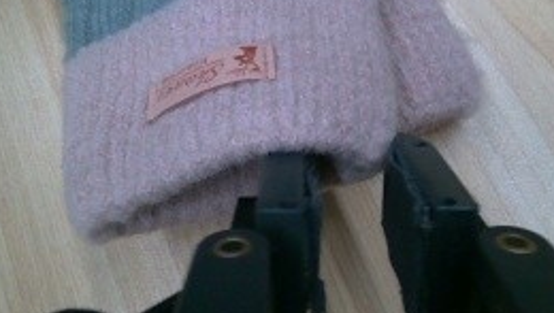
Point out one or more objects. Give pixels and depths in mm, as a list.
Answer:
- pink cuff (263, 111): 96 mm

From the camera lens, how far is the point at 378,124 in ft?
0.301

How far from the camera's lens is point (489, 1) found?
141mm

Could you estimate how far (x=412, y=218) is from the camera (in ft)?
0.248

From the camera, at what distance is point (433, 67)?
0.424 feet

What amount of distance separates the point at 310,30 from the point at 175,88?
36 mm

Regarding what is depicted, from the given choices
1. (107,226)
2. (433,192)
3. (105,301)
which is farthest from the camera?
(105,301)

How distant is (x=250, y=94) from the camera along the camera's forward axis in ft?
0.353

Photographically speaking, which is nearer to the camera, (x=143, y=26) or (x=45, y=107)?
(x=143, y=26)

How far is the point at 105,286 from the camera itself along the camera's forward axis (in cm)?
13.6

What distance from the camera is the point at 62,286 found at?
13.8cm

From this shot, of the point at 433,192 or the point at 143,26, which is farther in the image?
the point at 143,26

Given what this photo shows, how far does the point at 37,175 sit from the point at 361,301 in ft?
0.340

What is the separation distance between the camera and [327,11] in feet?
0.378

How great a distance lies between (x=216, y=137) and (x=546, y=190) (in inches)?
3.72

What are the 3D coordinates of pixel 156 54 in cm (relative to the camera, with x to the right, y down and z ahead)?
(-3.1, -2.7, 12.2)

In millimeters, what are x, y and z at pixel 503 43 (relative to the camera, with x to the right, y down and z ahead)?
(70, -35, 137)

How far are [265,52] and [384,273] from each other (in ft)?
0.224
